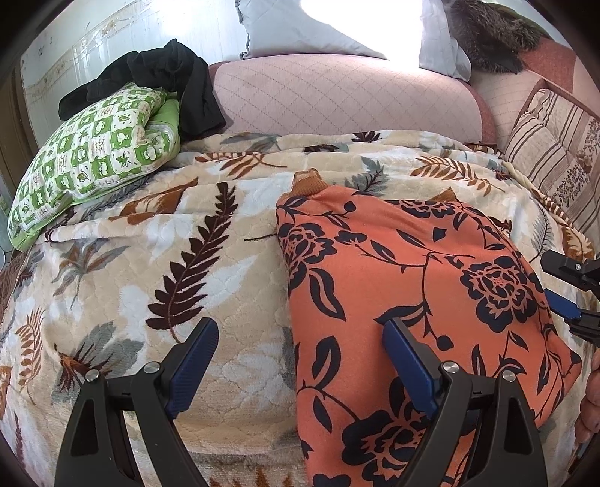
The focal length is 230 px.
how much farther the pink quilted bolster at (345, 97) is than the point at (430, 276) ... 22.0 cm.
range the leaf-patterned blanket at (180, 262) to the pink quilted bolster at (345, 97) ... 39.6 cm.
more distant: the black garment at (164, 82) or the leaf-patterned blanket at (180, 262) ... The black garment.
